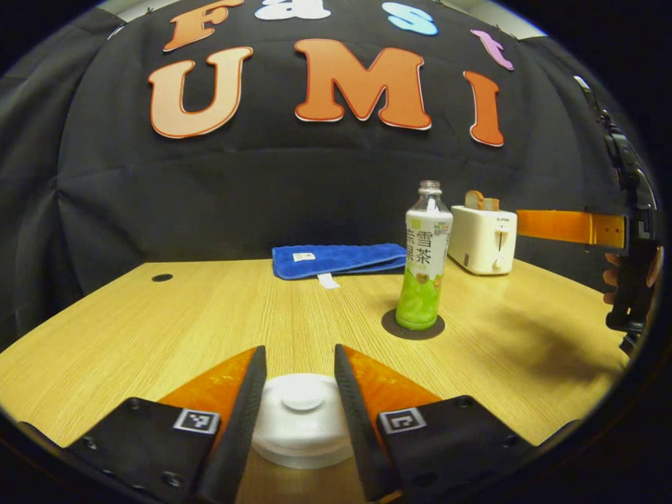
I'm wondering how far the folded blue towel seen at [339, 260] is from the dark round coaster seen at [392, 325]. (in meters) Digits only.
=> 0.279
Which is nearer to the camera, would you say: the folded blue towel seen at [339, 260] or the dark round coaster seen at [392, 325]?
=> dark round coaster
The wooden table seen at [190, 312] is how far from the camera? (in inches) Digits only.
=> 14.6
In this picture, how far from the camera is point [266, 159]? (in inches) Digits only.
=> 22.1
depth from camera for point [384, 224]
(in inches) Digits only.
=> 26.6
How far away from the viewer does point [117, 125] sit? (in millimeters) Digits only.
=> 393
